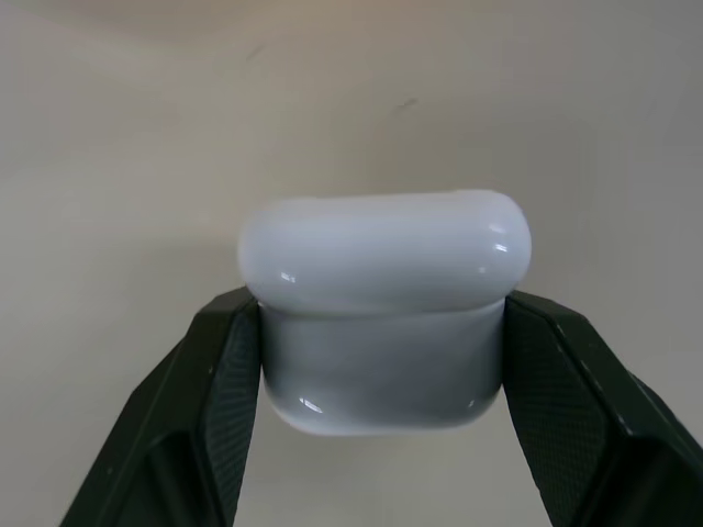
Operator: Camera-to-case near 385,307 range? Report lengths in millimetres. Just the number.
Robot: 77
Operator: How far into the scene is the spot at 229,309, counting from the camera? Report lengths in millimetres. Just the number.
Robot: 78
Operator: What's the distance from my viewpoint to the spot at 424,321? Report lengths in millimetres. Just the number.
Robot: 79
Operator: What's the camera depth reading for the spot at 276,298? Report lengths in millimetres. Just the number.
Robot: 78
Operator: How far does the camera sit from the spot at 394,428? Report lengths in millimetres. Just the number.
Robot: 84
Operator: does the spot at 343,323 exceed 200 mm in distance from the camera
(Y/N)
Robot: N
